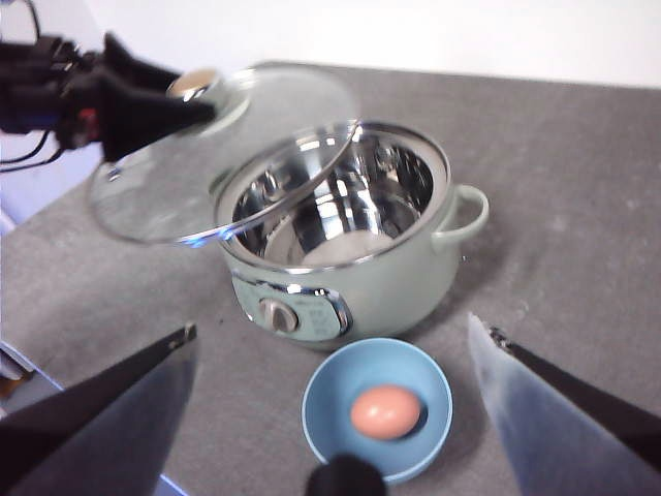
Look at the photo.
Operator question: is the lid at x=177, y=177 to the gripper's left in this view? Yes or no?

yes

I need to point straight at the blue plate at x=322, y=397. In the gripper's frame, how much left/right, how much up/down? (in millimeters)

Go 13 millimeters to the left and 194 millimeters down.

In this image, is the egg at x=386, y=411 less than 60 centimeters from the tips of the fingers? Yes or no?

yes

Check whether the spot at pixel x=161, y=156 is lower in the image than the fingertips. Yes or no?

No.

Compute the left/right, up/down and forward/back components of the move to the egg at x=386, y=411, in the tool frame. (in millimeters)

Measured from the fingertips in the end effector's frame, the egg at x=386, y=411 lies 40 millimeters to the right, 192 millimeters down and 192 millimeters forward.

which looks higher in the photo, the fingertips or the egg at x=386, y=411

In the photo, the fingertips appear higher than the egg at x=386, y=411.

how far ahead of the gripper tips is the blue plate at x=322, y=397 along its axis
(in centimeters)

Looks like 21.3 centimeters.

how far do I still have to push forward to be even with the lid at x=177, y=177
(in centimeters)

31.8 centimeters ahead.

